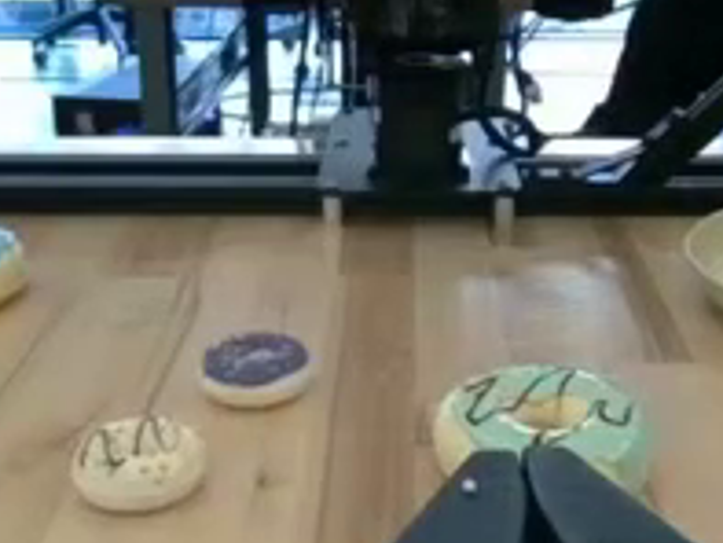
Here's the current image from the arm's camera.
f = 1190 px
whats closer to the camera point (622, 442) or point (614, 1) Answer: Point (622, 442).
depth of point (662, 394) Answer: 52 cm.
Which object, point (163, 16) or point (533, 504), has more distance to the camera? Answer: Point (163, 16).
How much more depth does point (717, 365) have than point (343, 519)? Answer: 11 cm.
how far apart point (662, 394) and point (533, 504) Answer: 45 cm.
Point (163, 16) to point (622, 442), how far? Answer: 184 cm.
